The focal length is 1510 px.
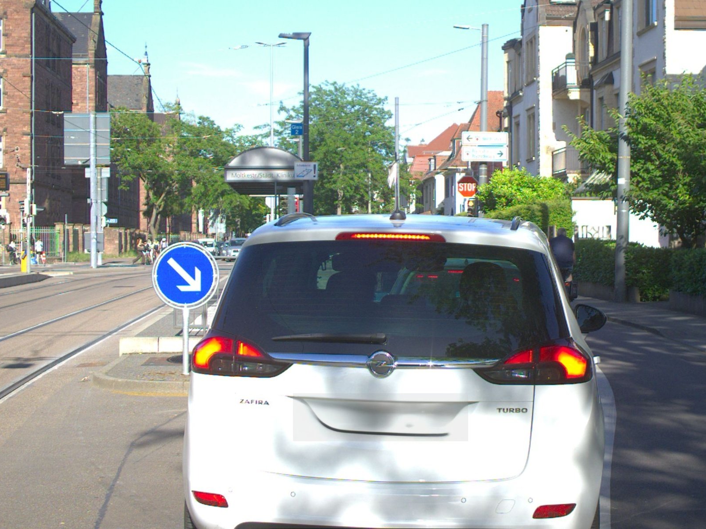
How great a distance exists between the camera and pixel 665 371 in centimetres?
1803

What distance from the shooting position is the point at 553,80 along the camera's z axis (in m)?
66.8

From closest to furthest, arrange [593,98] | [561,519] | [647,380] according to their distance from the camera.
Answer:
[561,519] < [647,380] < [593,98]

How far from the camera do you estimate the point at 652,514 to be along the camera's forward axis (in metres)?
8.66

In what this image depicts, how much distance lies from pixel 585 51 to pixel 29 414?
5611 cm

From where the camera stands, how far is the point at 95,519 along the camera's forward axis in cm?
823

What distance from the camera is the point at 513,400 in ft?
19.4

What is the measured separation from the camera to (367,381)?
5949 mm

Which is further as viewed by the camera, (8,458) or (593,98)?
(593,98)

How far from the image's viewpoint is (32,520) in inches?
324

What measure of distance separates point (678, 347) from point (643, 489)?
12570 millimetres

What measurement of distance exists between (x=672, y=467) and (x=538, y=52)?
6159 cm

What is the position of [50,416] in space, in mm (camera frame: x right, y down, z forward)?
(-2563, 1284, 12851)

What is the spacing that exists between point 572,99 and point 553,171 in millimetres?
3249

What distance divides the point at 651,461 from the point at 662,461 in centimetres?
9

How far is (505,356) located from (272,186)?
29.6 meters

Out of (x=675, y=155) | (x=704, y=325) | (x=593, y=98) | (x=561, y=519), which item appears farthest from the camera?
(x=593, y=98)

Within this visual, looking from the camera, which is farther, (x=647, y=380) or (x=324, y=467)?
(x=647, y=380)

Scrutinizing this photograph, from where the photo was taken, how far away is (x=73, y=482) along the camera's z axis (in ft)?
31.1

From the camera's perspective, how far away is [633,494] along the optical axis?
31.0 ft

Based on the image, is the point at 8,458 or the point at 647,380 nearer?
the point at 8,458

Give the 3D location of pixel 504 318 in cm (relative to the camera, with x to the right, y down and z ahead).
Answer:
(60, 21, 601)

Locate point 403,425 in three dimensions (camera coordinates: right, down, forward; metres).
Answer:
(0.20, 0.64, 6.08)
